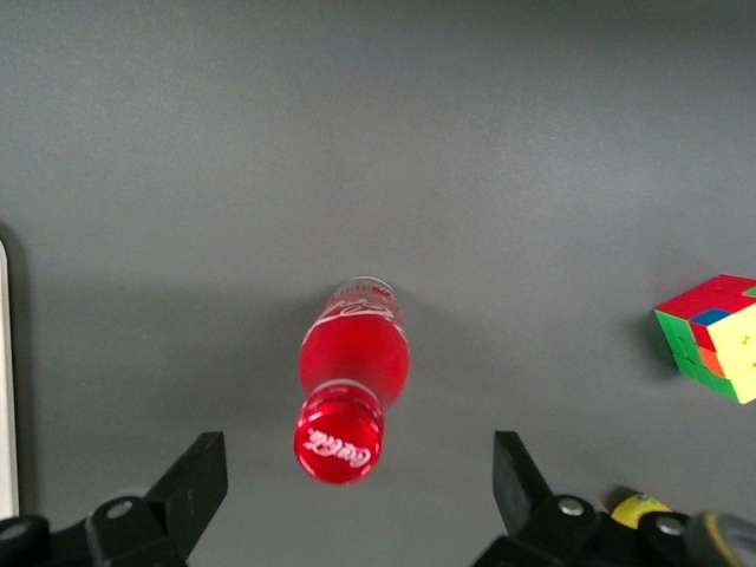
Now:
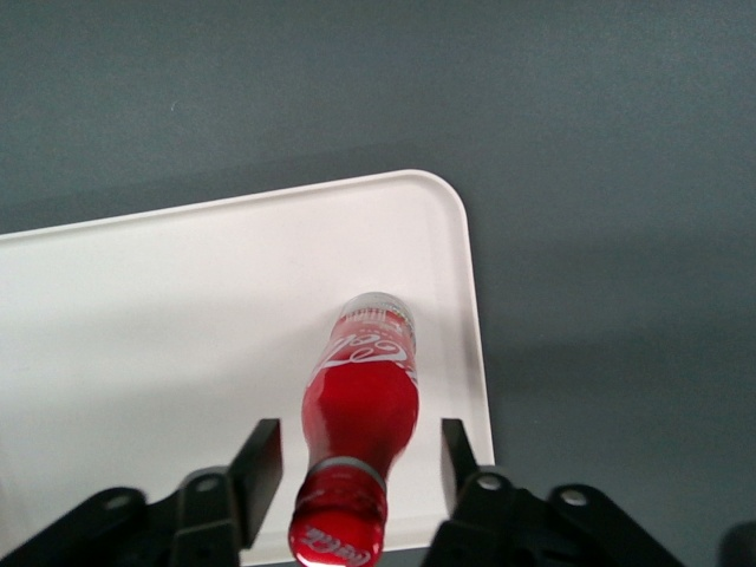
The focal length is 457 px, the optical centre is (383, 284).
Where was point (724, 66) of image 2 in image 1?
[259, 184]
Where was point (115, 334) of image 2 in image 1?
out of view
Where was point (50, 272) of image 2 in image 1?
out of view
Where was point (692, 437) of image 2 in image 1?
[220, 511]
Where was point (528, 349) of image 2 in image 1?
[69, 397]
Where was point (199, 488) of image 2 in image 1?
on the gripper
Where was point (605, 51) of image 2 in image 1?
[157, 147]
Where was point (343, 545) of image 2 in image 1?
moved
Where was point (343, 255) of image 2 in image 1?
out of view
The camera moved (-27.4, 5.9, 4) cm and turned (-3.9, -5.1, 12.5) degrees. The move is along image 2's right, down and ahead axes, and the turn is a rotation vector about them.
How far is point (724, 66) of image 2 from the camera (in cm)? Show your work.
In image 1: (259, 184)
Lens distortion: small
Without the rotation = (259, 184) rotated by (3.9, 5.1, -12.5) degrees = (278, 179)
Disparity in x = 278 - 724 = -446 px
Pixels from centre = 278 - 383 = -105 px
Depth = (focal length * move right - pixels from centre * move ahead) / disparity = (457 * (-27.4) - (-105) * 4) / (-446) = (-12521.8 - (-420)) / (-446) = -12101.8 / (-446) = 27.1 cm
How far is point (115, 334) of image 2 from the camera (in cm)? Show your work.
In image 1: out of view, so can't triangulate
Estimated depth ~ 31.2 cm
